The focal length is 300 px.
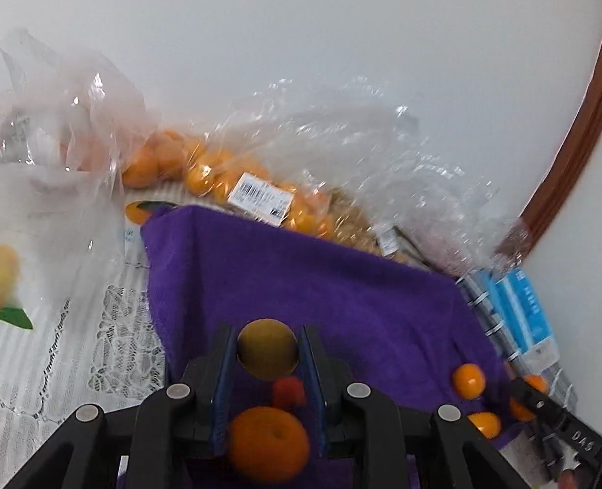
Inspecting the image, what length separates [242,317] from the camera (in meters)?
0.20

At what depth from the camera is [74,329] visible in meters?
0.13

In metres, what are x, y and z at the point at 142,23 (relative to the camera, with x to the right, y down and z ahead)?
(-0.165, -0.250, 0.233)

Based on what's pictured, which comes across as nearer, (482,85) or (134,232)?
(134,232)

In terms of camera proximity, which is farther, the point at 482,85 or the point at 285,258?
the point at 482,85

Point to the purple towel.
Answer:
[320, 288]

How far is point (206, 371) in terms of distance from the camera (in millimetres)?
84

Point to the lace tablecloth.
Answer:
[0, 382]

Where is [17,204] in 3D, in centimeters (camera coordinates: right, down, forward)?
(-22.3, -3.6, 16.0)

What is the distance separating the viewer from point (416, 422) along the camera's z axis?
69 millimetres

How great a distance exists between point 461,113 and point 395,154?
158 mm

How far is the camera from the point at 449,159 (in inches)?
17.92

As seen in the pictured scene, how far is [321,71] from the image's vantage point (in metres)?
0.33

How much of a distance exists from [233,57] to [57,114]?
233mm

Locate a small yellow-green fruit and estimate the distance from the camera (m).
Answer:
[266, 348], 0.115 m

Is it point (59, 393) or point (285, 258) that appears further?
point (285, 258)

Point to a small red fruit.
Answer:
[288,391]

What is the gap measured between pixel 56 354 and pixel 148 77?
30.3 cm

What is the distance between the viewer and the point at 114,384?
124 mm

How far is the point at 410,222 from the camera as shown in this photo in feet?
1.29

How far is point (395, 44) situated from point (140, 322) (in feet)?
1.37
